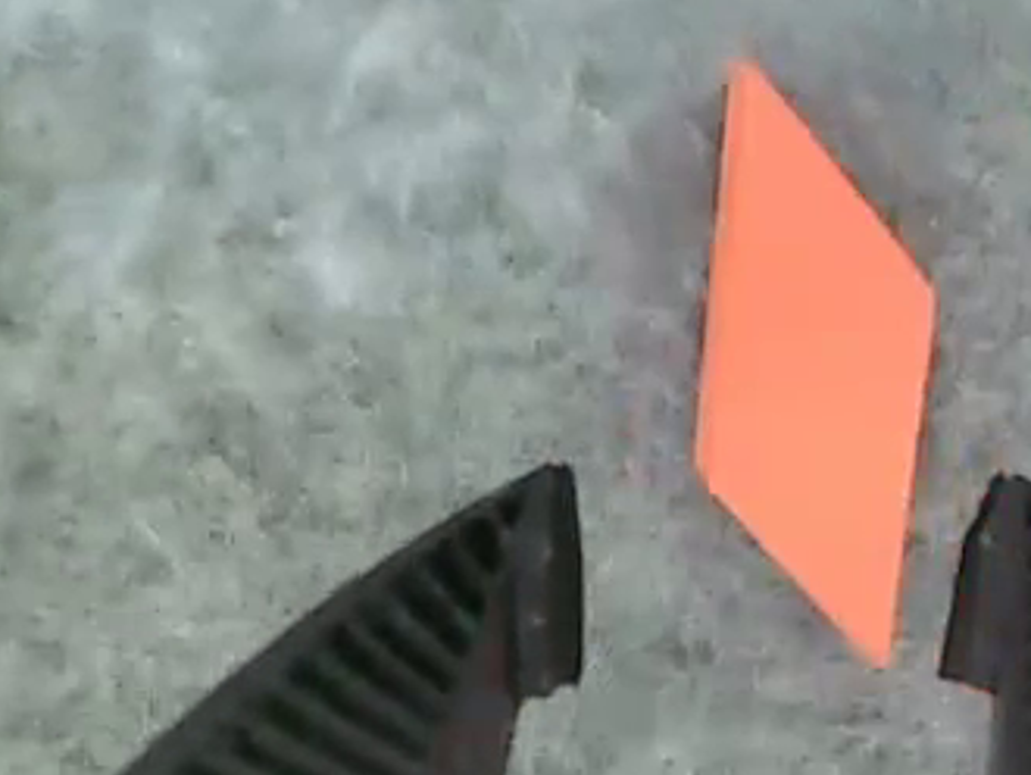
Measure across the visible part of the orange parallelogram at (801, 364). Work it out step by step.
Physical span ≈ 2.8 cm
Edge pixels: (702, 355), (932, 376)
Span in the image = sqrt((932 - 702)^2 + (376 - 355)^2) = 231 px
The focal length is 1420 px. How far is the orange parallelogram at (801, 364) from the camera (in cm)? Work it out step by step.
Depth = focal length * physical span / span in the image = 1420 * 2.8 / 231 = 17.2 cm
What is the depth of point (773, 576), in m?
0.180
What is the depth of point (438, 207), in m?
0.164
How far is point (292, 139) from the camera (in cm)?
15.9
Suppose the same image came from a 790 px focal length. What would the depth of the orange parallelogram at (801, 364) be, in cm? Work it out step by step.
Depth = focal length * physical span / span in the image = 790 * 2.8 / 231 = 9.6 cm
